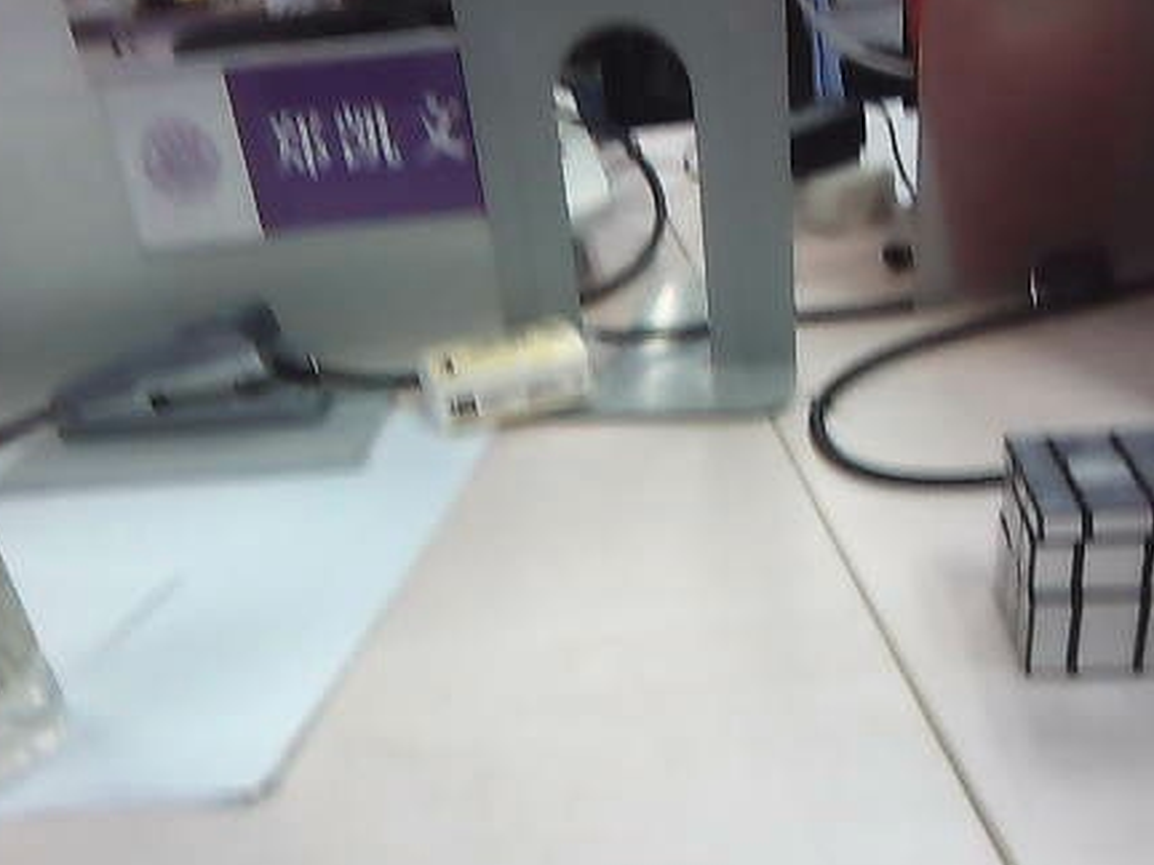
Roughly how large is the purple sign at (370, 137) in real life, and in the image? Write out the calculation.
Physical size: about 11.0 cm
Endpoints: (244, 150), (469, 127)
Apparent size = sqrt((469 - 244)^2 + (150 - 127)^2) = 226 px
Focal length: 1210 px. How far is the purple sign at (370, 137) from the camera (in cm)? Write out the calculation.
Depth = focal length * physical size / apparent size = 1210 * 11.0 / 226 = 58.9 cm
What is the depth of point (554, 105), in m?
0.575
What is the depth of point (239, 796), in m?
0.363
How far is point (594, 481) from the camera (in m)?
0.526
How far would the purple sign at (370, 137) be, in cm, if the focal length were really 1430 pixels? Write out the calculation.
Depth = focal length * physical size / apparent size = 1430 * 11.0 / 226 = 69.6 cm
